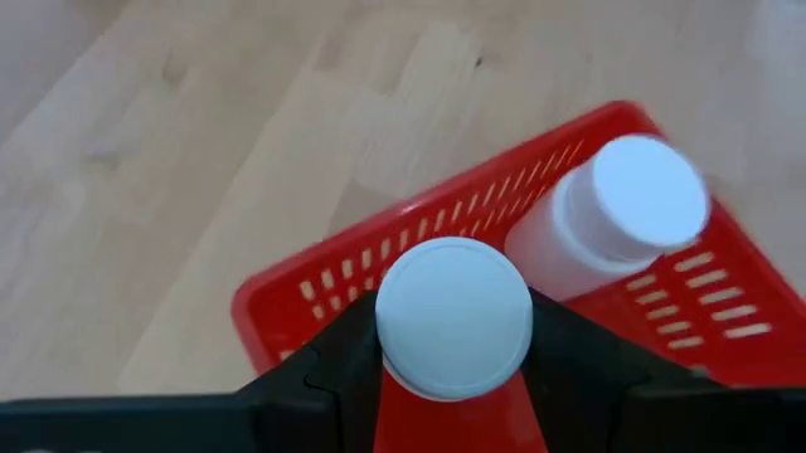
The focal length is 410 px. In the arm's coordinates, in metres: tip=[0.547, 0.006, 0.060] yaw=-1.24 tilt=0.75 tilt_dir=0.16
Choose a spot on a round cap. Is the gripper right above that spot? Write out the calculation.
Round cap: at (455, 312)
Spot straight below the gripper: (444, 301)
Error right in the picture ≈ -0.002 m
Error up in the picture ≈ -0.006 m
Picture right, in the arm's axes = (cos(yaw), sin(yaw)) = (cos(-1.24), sin(-1.24)) = (0.325, -0.946)
Picture up, in the arm's axes = (-sin(yaw), cos(yaw)) = (0.946, 0.325)
Move = error right × picture right + error up × picture up = -0.002 × (0.325, -0.946) + (-0.006) × (0.946, 0.325) = (-0.006, 0.000) m
New position = tip + move = (0.547, 0.006) + (-0.006, 0.000) = (0.541, 0.006) m
Length of the move = √((-0.006)² + 0.000²) = 0.006 m
Lined up (within 0.02 m)? 0.006 < 0.02, so yes
